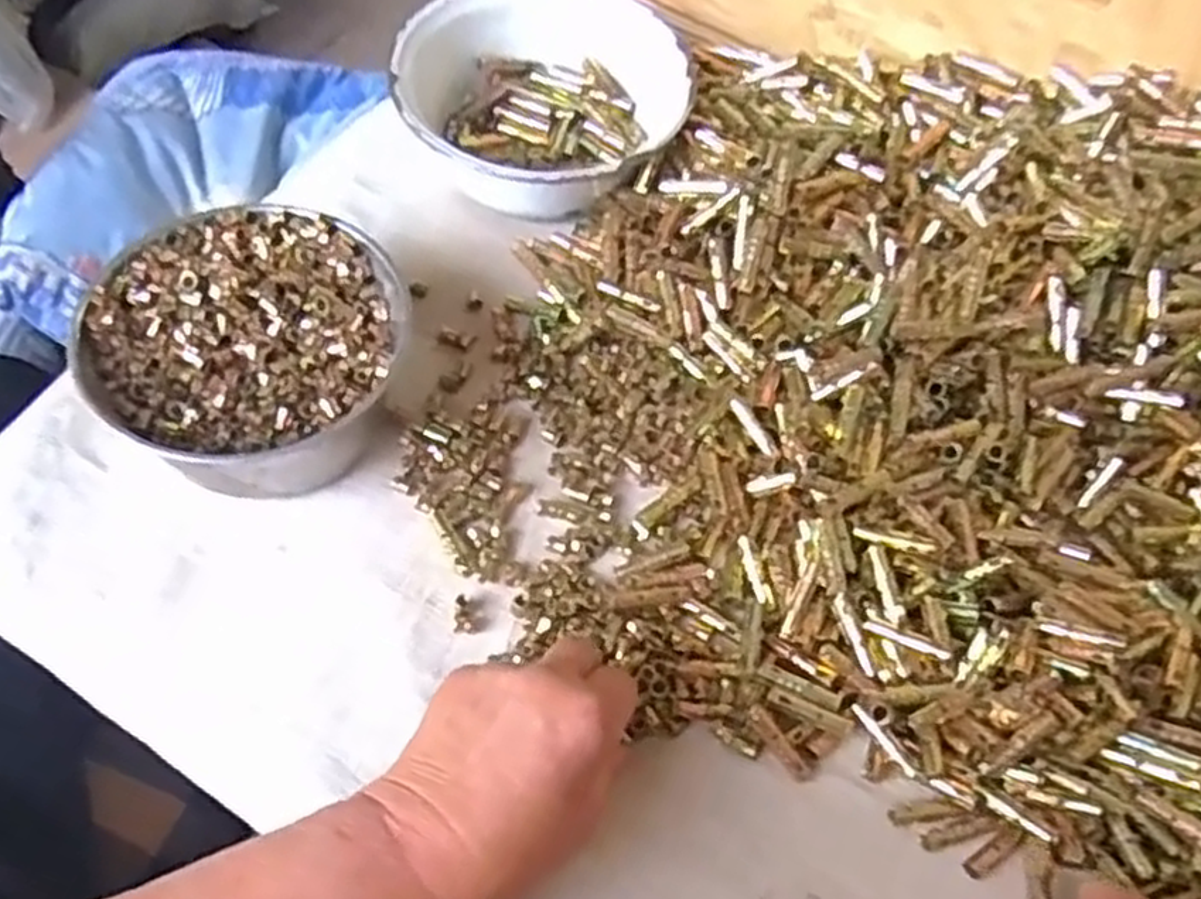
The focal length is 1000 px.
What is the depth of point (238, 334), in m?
0.487
